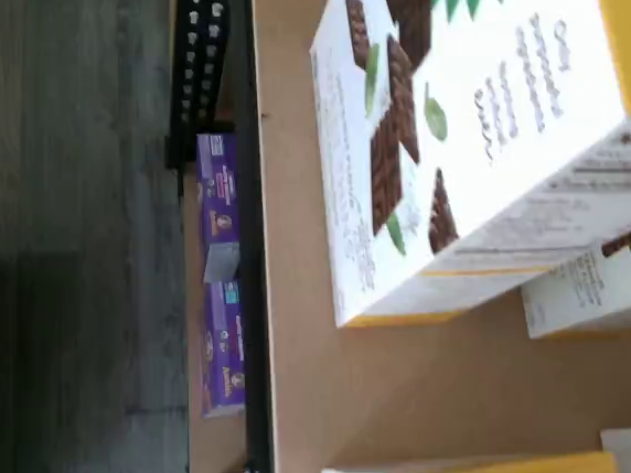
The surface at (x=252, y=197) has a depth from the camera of 345 mm.
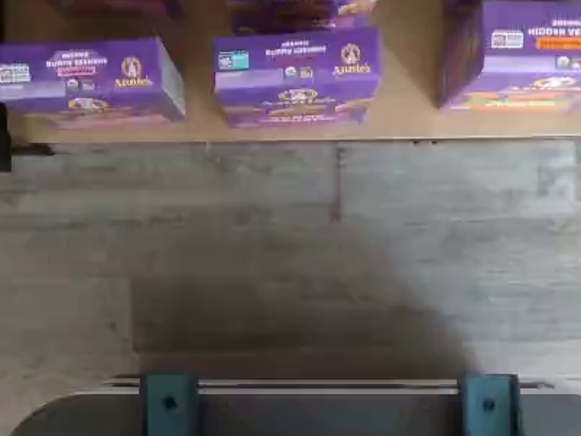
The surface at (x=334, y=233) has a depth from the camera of 1011 mm.
